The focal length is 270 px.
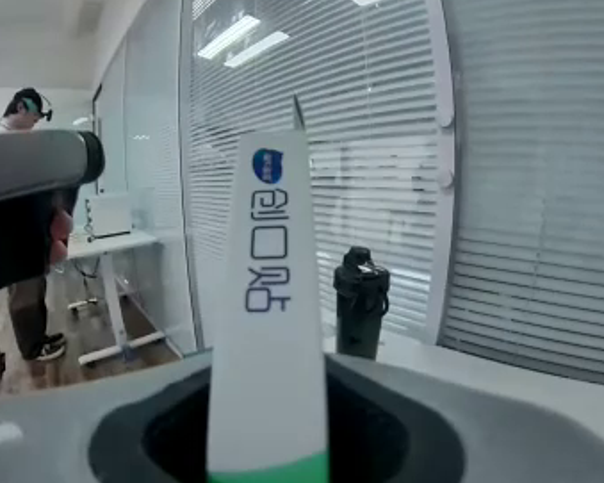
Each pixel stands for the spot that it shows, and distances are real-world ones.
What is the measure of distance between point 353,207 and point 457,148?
0.26 meters

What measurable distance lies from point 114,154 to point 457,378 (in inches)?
112.53

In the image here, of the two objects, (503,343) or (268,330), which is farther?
(503,343)

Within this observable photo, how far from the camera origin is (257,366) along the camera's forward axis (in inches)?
3.02

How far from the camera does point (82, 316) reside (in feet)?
6.42

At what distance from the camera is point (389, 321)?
61.0 cm

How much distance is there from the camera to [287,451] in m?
0.06

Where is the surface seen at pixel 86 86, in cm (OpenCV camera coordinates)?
(-294.5, -212.1, 265.1)

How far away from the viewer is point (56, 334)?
5.101 ft

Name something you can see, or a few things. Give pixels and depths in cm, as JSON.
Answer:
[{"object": "cup", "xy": [362, 300], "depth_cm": 39.8}, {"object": "package", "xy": [266, 303], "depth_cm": 8.8}]

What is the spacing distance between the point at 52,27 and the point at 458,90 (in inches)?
176.34

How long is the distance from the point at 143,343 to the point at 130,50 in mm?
2245

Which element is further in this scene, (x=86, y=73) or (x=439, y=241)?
(x=86, y=73)

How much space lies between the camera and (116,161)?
2.10m

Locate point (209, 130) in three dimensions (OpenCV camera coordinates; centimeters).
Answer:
(-36.8, -44.4, 98.1)

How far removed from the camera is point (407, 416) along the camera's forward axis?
0.203 feet

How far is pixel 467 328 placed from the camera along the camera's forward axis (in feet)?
1.60

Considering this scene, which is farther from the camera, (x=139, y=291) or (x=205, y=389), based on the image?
(x=139, y=291)
